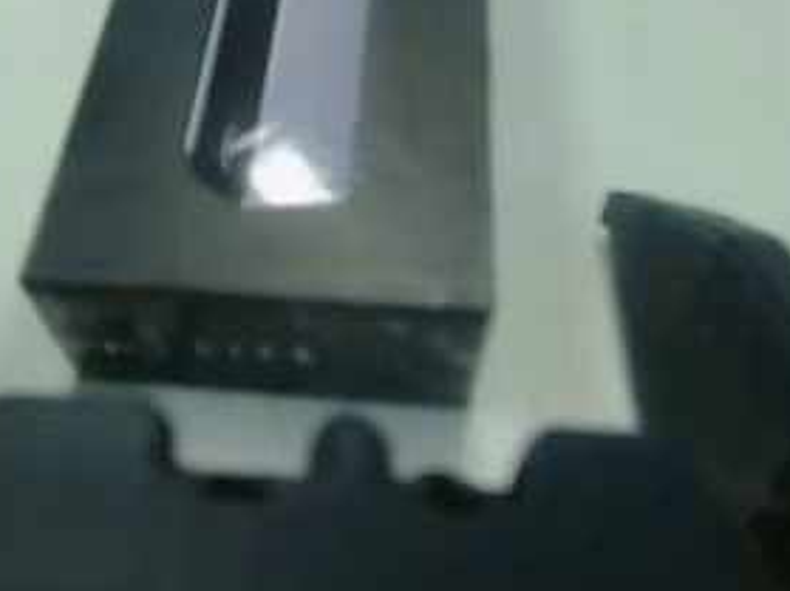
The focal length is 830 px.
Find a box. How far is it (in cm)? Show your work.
Pixel: (264, 216)
Edge pixels: (86, 83), (485, 83)
Size in the image = 485 − 86 = 399 px
Real size ≈ 5.0 cm
Depth = focal length × real size / size in the image = 830 × 5.0 / 399 = 10.4 cm
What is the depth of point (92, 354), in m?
0.105
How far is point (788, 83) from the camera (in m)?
0.131
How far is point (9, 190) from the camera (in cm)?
13.2
